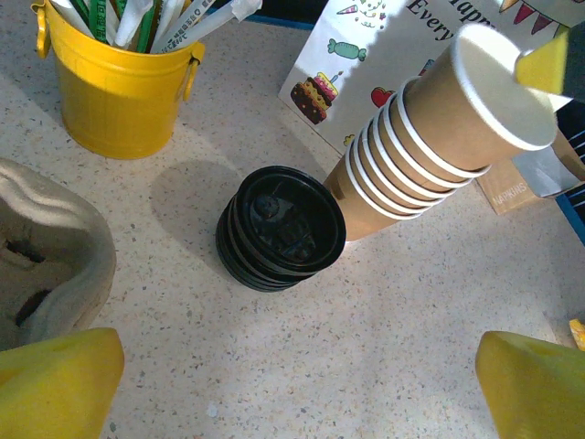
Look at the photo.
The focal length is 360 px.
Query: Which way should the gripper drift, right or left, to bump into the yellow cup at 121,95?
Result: left
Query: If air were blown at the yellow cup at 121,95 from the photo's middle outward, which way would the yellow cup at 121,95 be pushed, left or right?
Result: left
